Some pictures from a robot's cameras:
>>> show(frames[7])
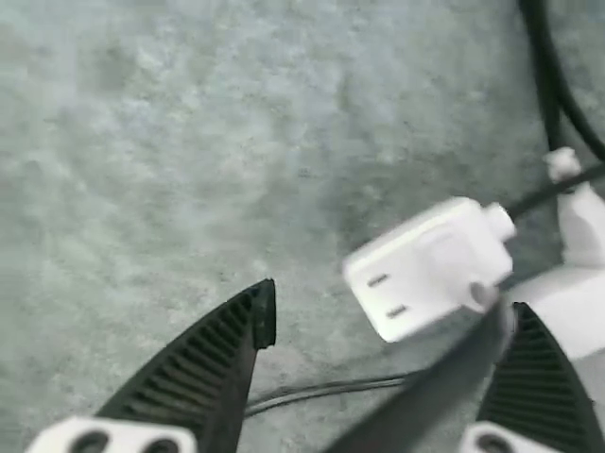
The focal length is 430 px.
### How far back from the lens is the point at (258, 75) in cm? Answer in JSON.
{"answer_cm": 14.8}

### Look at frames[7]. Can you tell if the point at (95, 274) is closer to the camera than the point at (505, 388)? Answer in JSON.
{"answer": false}

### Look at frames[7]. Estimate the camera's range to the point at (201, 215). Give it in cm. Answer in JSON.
{"answer_cm": 15.6}

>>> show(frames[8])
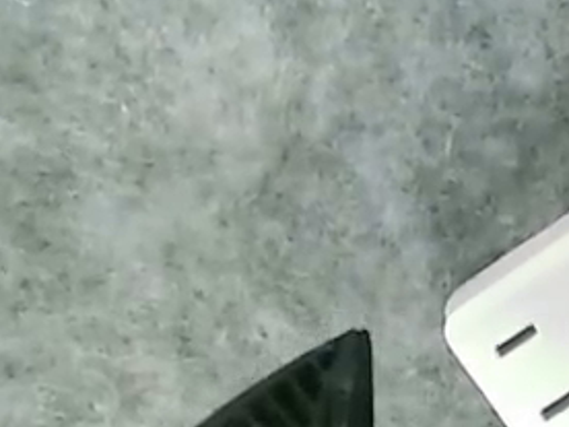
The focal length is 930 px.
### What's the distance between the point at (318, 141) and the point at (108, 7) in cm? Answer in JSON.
{"answer_cm": 4.1}

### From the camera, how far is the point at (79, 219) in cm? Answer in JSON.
{"answer_cm": 16.7}

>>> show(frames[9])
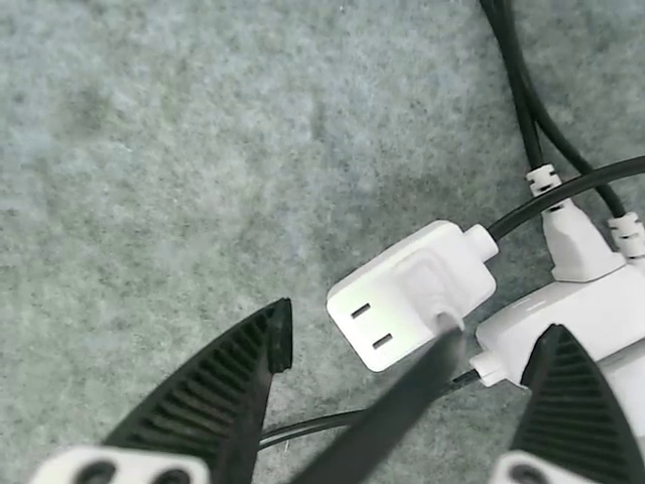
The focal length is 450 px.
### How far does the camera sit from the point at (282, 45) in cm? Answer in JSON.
{"answer_cm": 15.5}

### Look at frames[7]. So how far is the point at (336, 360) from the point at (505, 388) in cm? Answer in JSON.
{"answer_cm": 8.3}

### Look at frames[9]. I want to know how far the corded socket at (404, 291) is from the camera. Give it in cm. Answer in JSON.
{"answer_cm": 14.3}

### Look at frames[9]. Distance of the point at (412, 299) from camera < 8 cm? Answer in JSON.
{"answer": false}

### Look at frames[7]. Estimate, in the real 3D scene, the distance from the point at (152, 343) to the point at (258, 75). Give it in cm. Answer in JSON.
{"answer_cm": 10.7}

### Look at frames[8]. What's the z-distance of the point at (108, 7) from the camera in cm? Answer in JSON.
{"answer_cm": 16.1}

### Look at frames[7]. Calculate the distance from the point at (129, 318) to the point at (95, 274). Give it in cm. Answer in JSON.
{"answer_cm": 2.1}

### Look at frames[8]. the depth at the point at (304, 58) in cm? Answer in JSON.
{"answer_cm": 15.6}

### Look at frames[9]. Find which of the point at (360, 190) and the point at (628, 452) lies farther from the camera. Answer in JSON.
{"answer": "point at (360, 190)"}

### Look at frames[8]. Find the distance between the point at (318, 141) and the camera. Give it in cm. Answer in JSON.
{"answer_cm": 15.8}

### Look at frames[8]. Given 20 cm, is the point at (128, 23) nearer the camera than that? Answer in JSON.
{"answer": true}

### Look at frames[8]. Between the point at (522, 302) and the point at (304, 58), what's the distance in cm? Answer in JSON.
{"answer_cm": 5.5}

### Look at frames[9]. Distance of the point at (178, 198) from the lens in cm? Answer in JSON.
{"answer_cm": 16.0}

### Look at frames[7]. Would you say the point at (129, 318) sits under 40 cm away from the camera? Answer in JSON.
{"answer": true}

